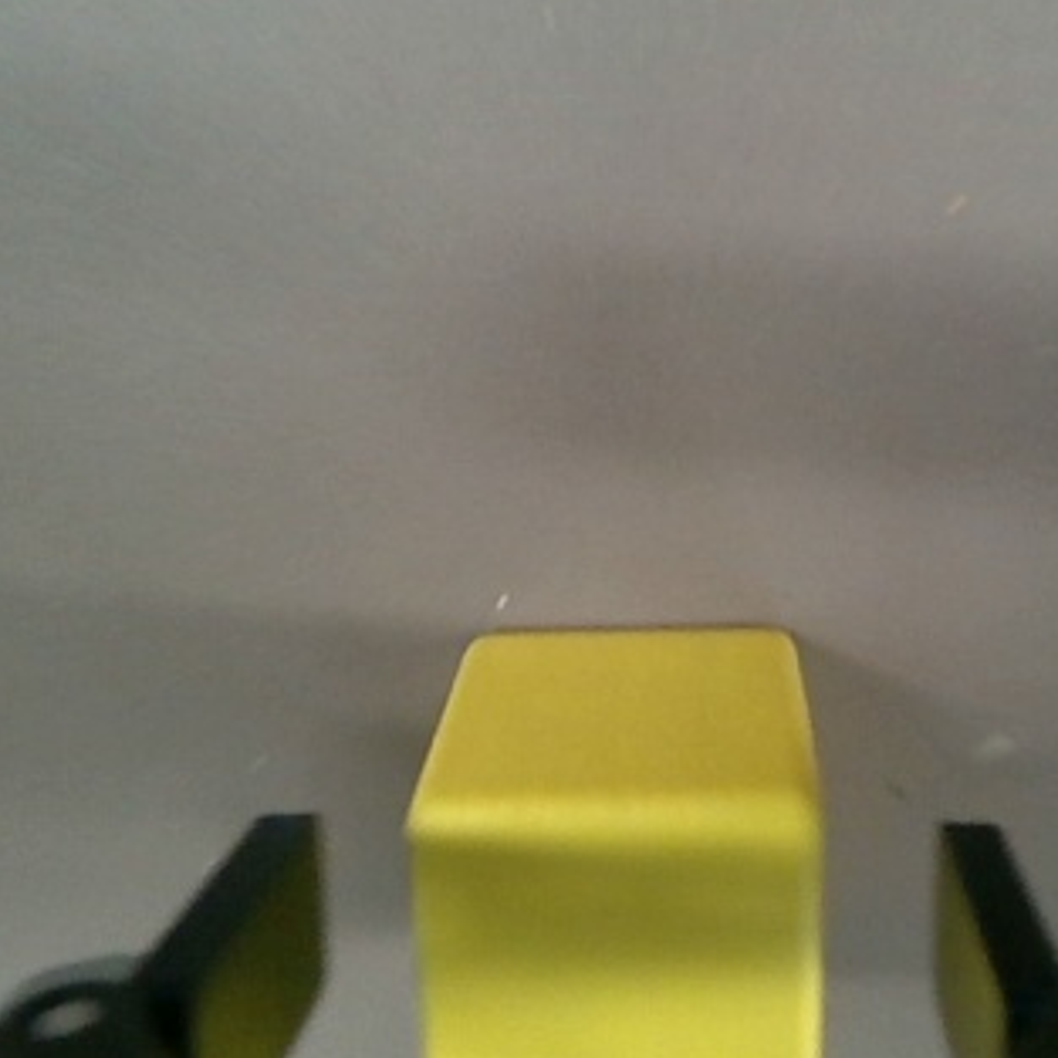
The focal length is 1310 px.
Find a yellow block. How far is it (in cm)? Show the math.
Pixel: (620, 931)
Edges: (412, 898), (821, 883)
Size in pixels = √((821 - 412)² + (898 - 883)²) = 409 px
Physical size ≈ 5.0 cm
Depth = focal length · physical size / size in pixels = 1310 · 5.0 / 409 = 16.0 cm
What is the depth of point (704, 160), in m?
0.187
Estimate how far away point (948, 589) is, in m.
0.204
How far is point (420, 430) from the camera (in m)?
0.196
